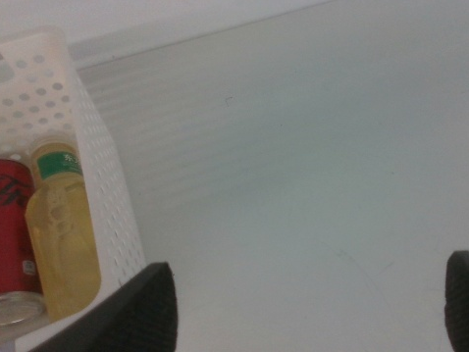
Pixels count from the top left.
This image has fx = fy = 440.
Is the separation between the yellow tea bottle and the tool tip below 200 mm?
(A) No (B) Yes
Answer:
(A)
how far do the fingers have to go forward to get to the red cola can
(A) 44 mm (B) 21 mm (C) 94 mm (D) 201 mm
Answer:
(D)
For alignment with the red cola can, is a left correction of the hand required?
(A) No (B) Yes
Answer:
(B)
